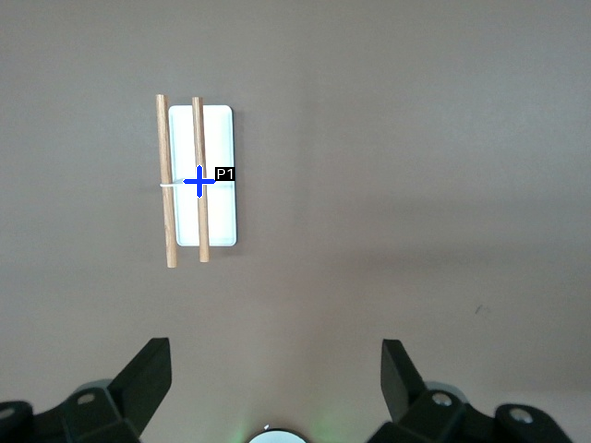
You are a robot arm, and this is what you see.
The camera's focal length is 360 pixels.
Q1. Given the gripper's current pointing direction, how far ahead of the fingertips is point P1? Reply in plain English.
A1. The along-axis distance from the fingertips to point P1 works out to 362 millimeters.

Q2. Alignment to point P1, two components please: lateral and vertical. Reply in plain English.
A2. In its own frame, the gripper should go toward point P1 by 134 millimeters to the left and 95 millimeters up.

